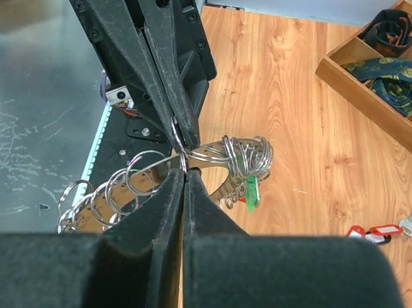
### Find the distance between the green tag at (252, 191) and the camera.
It's roughly 18.8 cm from the lens.

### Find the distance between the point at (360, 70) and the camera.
It's roughly 59.9 cm from the lens.

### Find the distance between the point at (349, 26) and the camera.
It's roughly 69.6 cm from the lens.

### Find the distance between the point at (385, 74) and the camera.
It's roughly 56.3 cm from the lens.

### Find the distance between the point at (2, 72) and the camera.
It's roughly 59.7 cm from the lens.

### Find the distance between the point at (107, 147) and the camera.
It's roughly 54.4 cm from the lens.

